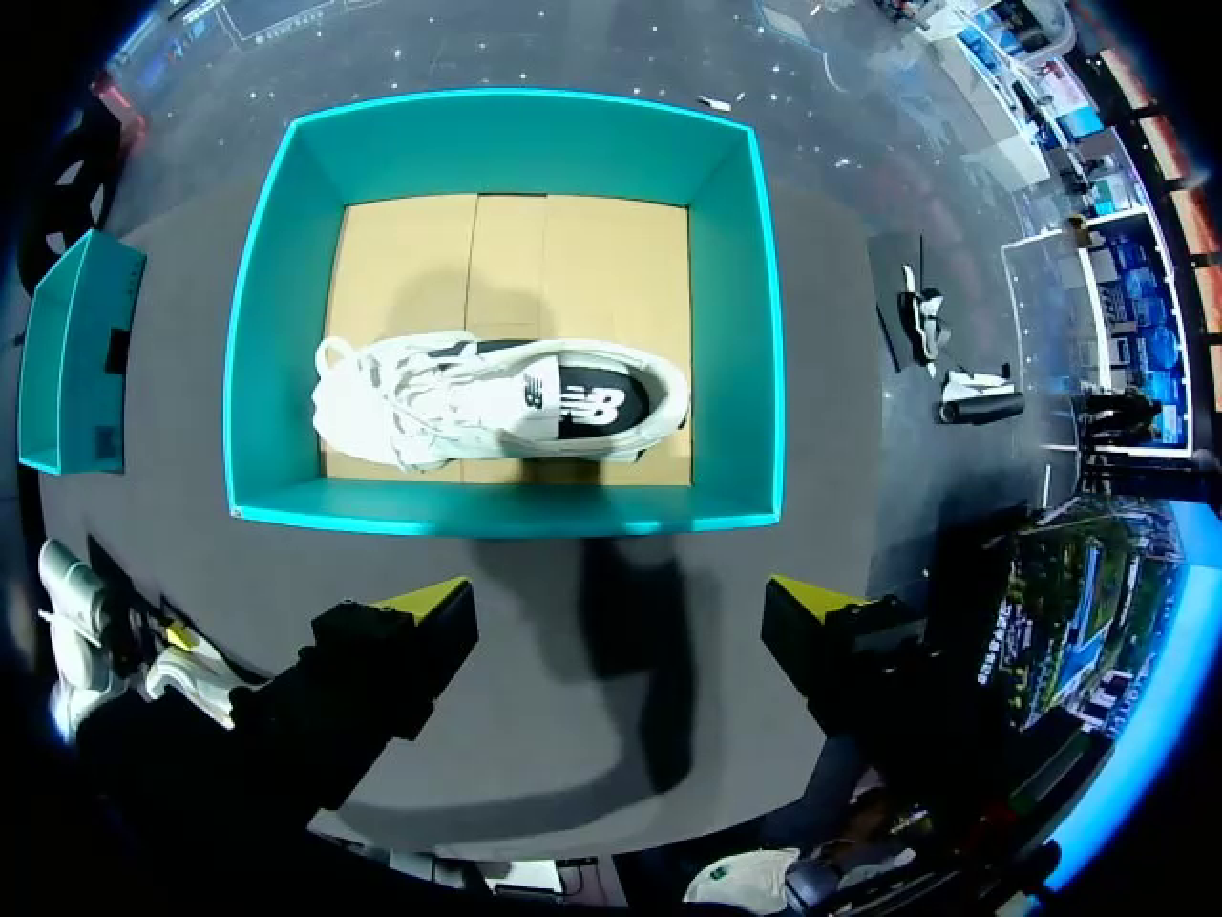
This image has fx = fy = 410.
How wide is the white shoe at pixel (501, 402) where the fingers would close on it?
approximately 7.1 cm
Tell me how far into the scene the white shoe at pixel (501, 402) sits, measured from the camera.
approximately 24.7 cm
